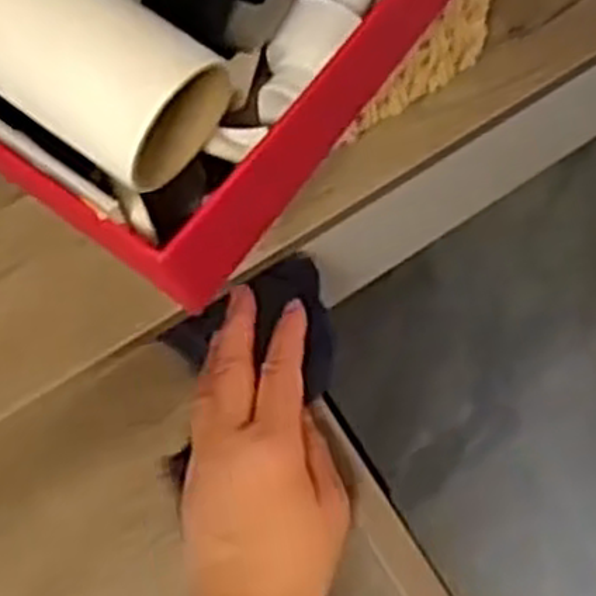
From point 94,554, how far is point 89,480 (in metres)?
0.04

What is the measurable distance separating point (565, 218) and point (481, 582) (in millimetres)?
420

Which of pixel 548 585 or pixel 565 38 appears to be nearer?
pixel 565 38

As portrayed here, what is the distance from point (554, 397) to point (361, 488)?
28.47 inches

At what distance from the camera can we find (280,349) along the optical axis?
47.4cm

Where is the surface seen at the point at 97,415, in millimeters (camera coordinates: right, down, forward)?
(-114, 66, 611)

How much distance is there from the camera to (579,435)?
44.77 inches

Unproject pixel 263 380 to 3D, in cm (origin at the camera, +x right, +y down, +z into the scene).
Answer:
(-1.5, 3.6, 46.5)

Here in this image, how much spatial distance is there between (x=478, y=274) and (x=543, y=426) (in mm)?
185

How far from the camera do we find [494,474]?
1.13 meters

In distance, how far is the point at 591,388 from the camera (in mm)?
1147

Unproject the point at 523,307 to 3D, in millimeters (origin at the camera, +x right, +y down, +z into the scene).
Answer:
(262, 11, 1164)

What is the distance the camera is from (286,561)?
42.0 centimetres

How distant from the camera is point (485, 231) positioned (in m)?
1.17

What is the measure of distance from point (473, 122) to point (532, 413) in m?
0.73

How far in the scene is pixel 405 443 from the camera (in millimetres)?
1125

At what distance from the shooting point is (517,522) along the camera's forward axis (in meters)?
1.12

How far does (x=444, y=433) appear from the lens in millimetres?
1134

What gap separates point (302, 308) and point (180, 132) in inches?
8.09
